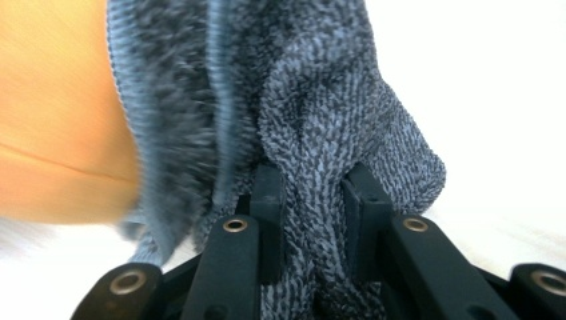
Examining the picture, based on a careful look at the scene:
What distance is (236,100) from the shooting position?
0.082 m

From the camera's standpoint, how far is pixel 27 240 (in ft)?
0.475

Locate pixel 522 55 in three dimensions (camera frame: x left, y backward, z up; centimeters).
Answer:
(-15.7, -18.9, 6.9)

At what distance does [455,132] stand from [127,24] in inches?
6.72

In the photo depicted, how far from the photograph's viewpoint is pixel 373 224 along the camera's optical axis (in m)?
0.073

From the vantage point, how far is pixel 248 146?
0.287 feet

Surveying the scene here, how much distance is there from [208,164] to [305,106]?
0.034 metres

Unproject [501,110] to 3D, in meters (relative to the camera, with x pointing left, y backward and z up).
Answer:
(-0.132, -0.174, 0.030)

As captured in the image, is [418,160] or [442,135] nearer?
[418,160]

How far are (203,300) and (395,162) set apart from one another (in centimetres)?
8.3

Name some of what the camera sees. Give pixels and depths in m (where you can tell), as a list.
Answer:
- orange cushion (52,100)
- grey cover (314,134): 0.083 m

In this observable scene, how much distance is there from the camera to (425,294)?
5.1 centimetres

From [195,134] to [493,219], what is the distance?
15.6 centimetres

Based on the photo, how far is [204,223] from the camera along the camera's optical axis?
9.6 centimetres

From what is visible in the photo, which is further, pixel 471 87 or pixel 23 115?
pixel 471 87

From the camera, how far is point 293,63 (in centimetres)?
7.8

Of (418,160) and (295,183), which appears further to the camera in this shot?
(418,160)

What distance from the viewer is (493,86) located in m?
0.180
